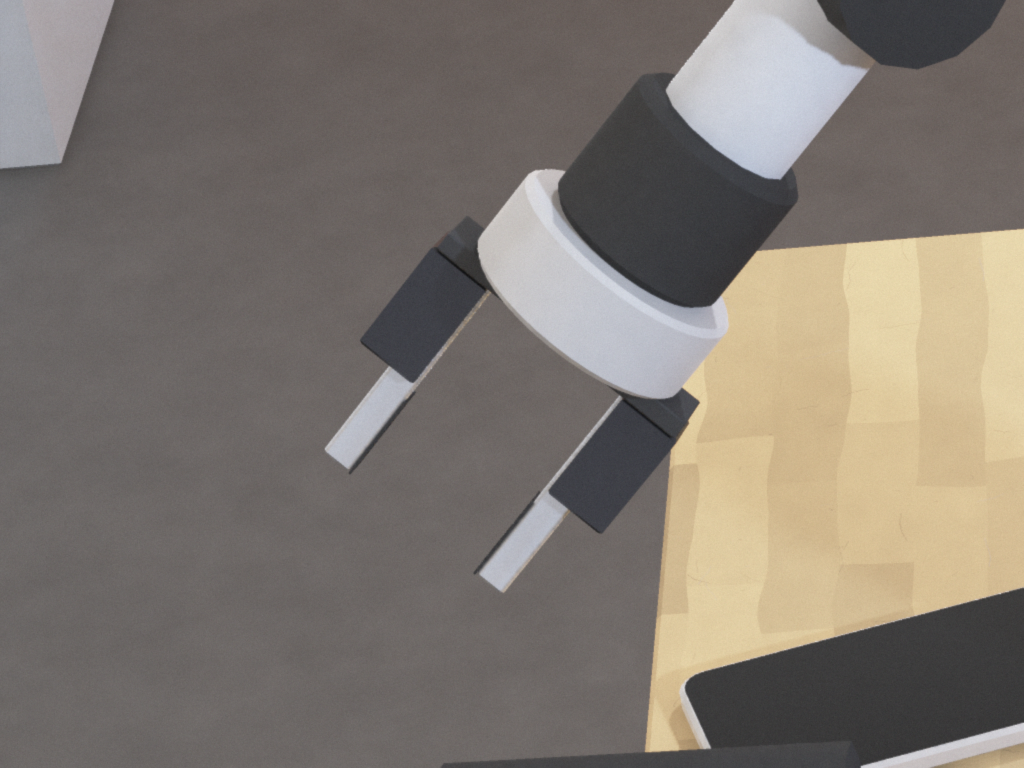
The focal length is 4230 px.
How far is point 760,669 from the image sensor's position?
1471 mm

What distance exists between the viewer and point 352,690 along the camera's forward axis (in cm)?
272.6

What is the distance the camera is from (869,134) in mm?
3214

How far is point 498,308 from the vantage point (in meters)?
3.085

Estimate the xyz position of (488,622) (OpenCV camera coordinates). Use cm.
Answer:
(-1.5, 15.6, 276.5)

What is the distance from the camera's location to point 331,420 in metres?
2.994

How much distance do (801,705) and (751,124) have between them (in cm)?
34.7

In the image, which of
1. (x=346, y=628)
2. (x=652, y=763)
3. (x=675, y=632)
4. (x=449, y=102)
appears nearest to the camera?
(x=652, y=763)

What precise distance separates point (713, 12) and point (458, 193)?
312mm

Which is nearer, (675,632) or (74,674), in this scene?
(675,632)

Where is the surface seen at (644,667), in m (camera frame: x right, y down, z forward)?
(0.085, 0.181, 2.700)

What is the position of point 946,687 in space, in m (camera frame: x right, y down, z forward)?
(0.149, 0.104, 1.447)

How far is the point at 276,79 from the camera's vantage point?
3426 mm

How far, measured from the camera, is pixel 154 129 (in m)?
3.386

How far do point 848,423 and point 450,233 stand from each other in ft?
1.441

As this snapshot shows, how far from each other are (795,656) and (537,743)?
1.187 m

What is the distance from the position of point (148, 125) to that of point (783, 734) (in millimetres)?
2018

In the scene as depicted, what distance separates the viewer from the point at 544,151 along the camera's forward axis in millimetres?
3265

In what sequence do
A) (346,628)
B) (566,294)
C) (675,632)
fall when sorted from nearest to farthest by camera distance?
(566,294) < (675,632) < (346,628)

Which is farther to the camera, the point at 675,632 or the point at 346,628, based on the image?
the point at 346,628

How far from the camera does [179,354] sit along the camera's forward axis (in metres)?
3.097

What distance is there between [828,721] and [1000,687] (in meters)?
0.060
